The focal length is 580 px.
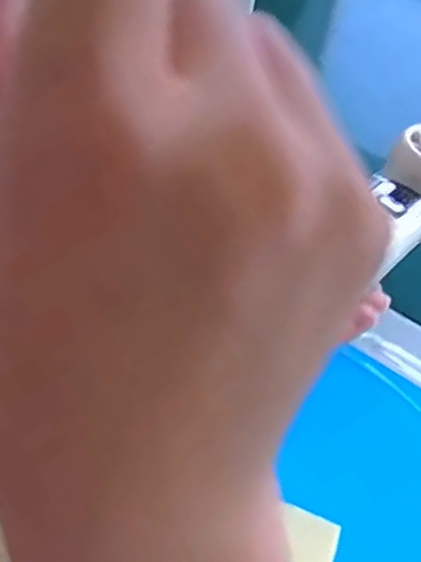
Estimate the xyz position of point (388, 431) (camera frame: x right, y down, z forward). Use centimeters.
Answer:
(10.6, 8.9, 36.4)

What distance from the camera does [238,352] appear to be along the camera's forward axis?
0.091m

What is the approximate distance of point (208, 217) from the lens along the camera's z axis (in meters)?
0.074

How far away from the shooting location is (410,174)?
1.108ft

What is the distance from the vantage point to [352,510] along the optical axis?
1.215 ft

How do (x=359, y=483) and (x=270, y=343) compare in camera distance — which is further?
(x=359, y=483)

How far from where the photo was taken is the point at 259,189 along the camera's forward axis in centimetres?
7.4

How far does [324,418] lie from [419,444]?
0.184 ft

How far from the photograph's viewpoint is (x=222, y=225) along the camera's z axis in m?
0.075

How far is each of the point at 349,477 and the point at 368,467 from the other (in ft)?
0.045

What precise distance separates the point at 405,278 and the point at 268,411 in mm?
328

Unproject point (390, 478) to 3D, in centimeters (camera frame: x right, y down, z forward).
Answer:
(10.6, 11.6, 36.4)

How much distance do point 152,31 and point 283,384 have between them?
63 millimetres

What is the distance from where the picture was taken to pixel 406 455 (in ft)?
1.181

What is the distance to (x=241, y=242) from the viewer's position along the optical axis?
0.078 metres

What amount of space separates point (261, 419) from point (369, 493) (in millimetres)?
297

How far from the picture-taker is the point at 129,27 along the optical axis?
71mm

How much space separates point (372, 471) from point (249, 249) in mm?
326

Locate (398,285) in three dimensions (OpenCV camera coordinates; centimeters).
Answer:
(12.7, 0.2, 40.4)
